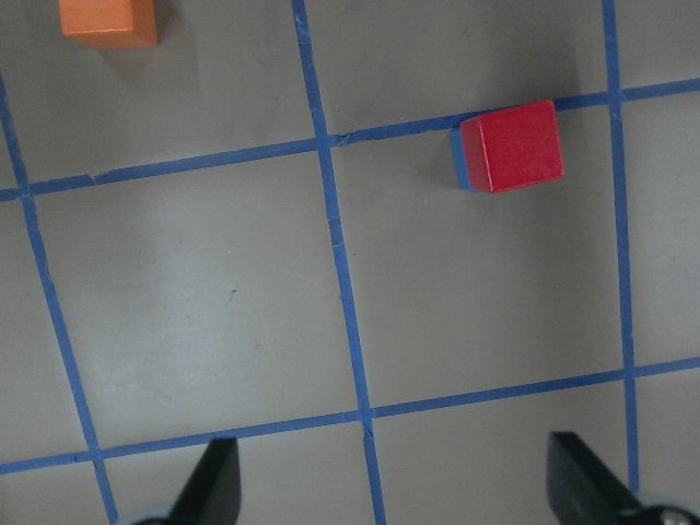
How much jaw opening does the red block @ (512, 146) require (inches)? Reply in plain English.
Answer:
Side to side, the width of the red block @ (512, 146) is about 2 in.
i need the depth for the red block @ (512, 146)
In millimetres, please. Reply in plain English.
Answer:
The camera sees the red block @ (512, 146) at a depth of 324 mm.
